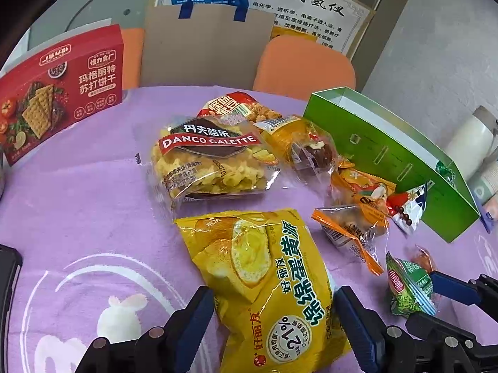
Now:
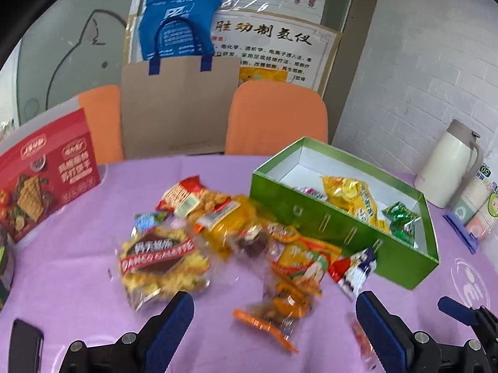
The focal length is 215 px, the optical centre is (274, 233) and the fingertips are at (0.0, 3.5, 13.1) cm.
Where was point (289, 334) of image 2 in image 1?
[372, 249]
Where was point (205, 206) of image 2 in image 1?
[256, 118]
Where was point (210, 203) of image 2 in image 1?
[262, 116]
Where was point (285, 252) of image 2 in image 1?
[345, 174]
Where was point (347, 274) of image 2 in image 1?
[404, 207]
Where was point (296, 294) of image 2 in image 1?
[371, 210]
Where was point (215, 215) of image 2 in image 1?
[275, 121]
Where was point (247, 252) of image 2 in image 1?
[313, 161]
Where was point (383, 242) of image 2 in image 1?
[434, 183]
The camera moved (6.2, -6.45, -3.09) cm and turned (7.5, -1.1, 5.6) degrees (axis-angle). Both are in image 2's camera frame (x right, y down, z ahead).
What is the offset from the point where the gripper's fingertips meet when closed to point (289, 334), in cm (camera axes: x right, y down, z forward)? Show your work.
Match in image 1: (372, 249)
Lens distortion: small
Corrected for the turn = (372, 249) rotated by (-7.5, 1.1, -5.6) degrees = (381, 268)
Disparity in x = 381 - 289 = 92 px
Pixels from centre = 381 - 274 = 107 px
Depth = (focal length * move right - pixels from centre * move ahead) / disparity = (215 * 6.2 - 107 * (-3.09)) / 92 = (1333 - (-330.63)) / 92 = 1663.63 / 92 = 18.1 cm
Right of the camera ≈ 1.3 cm
Down from the camera ≈ 9.3 cm
Offset = (right, down, depth) - fingertips = (1.3, 9.3, 18.1) - (0.0, 3.5, 13.1) = (1.3, 5.8, 5.0) cm
Is that point where the fingertips would close? no
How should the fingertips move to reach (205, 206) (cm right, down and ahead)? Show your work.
Match in image 1: (256, 118)
Lens distortion: too large to triangulate
Depth ≈ 26.6 cm
Right of the camera ≈ -9.0 cm
Down from the camera ≈ -3.5 cm
Offset = (right, down, depth) - fingertips = (-9.0, -3.5, 26.6) - (0.0, 3.5, 13.1) = (-9.0, -7.0, 13.5) cm
Is that point where the fingertips would close? no
